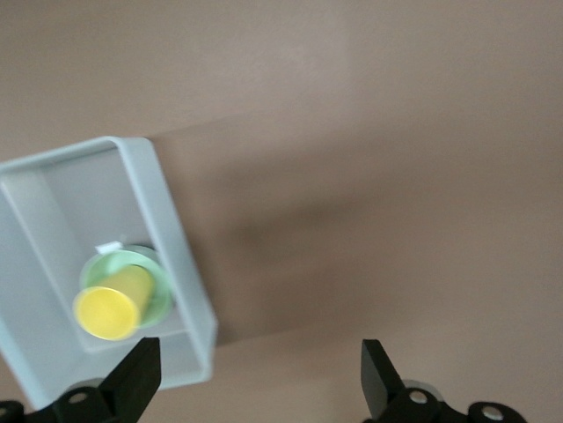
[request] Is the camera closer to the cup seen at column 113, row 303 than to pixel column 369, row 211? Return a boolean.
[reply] True
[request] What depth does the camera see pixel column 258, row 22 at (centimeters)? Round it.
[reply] 40 cm.
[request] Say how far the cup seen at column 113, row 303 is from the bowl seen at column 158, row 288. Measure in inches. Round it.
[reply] 4 in.
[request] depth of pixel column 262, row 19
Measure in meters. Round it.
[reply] 0.40 m.
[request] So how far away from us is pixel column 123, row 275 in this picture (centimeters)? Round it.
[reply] 41 cm.
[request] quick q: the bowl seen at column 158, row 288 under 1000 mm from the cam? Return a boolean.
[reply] True
